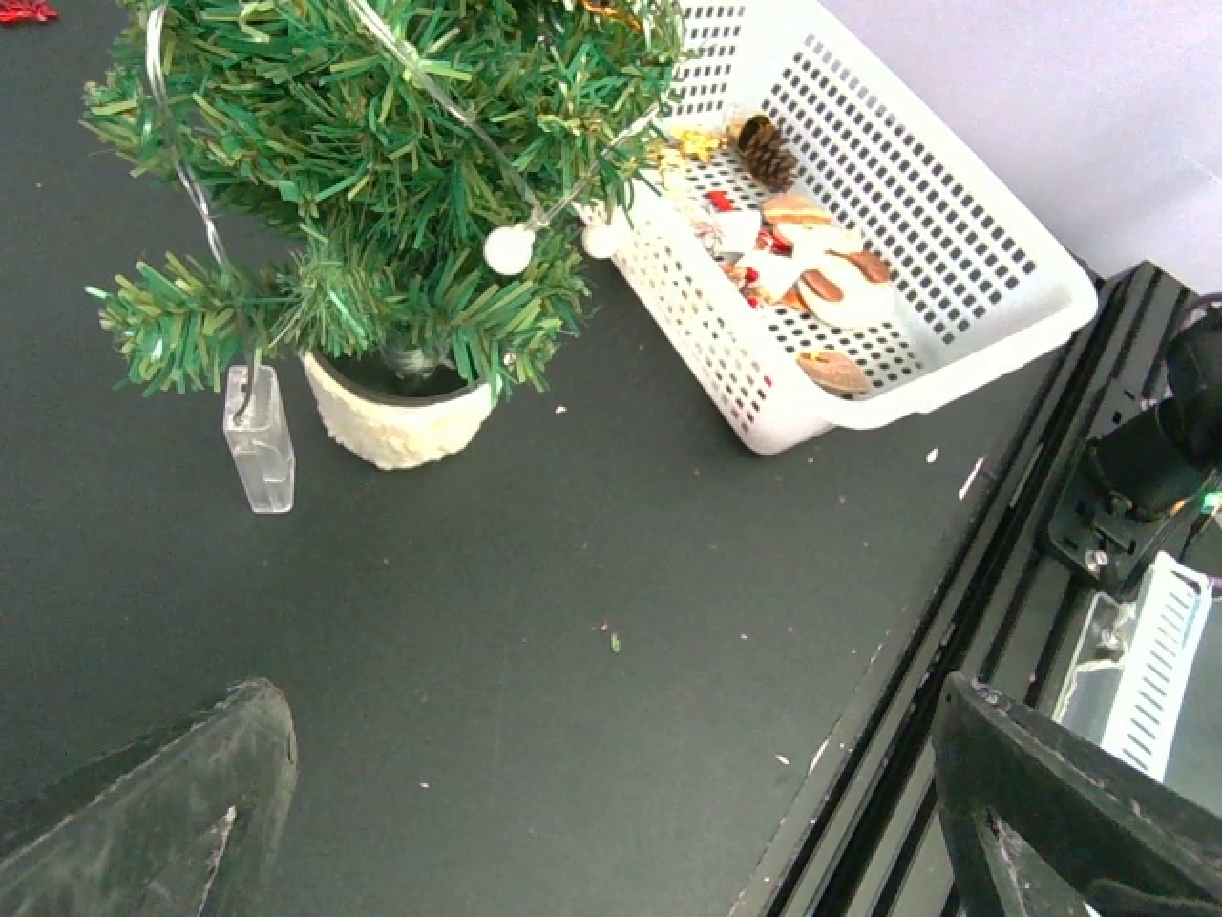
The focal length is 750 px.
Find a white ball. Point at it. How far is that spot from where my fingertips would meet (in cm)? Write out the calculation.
Where the fingertips would meet: at (617, 723), depth ≈ 9.6 cm
White ball: at (510, 243), depth ≈ 23.9 cm
Forward = object depth - fingertip depth = 23.9 - 9.6 = 14.3 cm
Right of the fingertips ≈ -3.3 cm
Down from the fingertips ≈ -10.4 cm
Distance = √(forward² + right² + down²) = √(14.3² + (-3.3)² + (-10.4)²) = 18.0 cm
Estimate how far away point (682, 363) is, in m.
0.478
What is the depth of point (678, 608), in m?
0.390
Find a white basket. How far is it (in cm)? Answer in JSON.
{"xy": [995, 295], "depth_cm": 50.6}
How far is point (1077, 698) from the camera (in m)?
0.429
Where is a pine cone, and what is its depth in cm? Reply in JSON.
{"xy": [774, 167], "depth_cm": 57.7}
